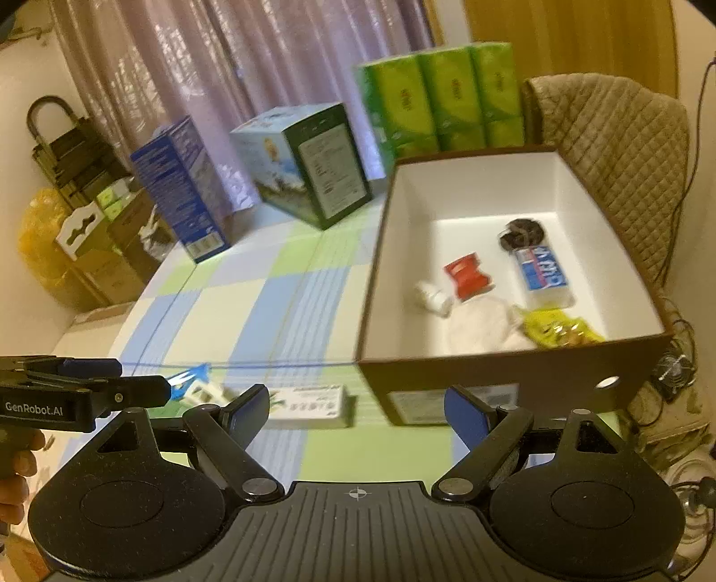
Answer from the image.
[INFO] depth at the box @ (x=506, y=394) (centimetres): 24.0
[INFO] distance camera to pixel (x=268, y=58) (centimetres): 112.1
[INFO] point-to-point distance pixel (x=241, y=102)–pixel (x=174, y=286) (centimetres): 109.0
